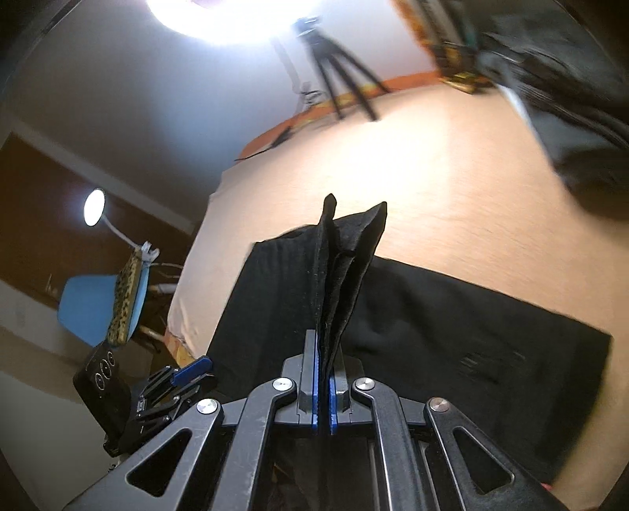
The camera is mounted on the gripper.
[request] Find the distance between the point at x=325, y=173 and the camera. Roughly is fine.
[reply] Approximately 33 cm
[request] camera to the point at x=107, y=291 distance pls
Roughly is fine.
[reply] Approximately 86 cm
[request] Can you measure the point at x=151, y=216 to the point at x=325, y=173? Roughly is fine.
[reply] Approximately 177 cm
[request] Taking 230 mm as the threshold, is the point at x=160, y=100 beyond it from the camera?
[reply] Yes
